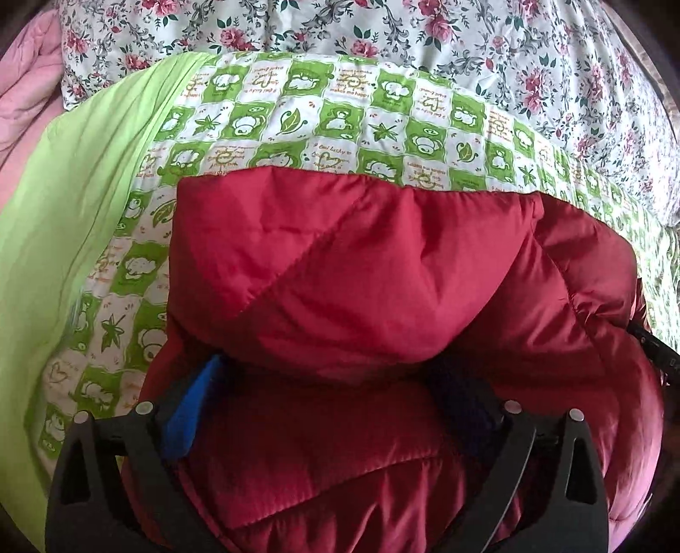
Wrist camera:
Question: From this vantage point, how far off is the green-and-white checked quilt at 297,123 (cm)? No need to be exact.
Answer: Roughly 19cm

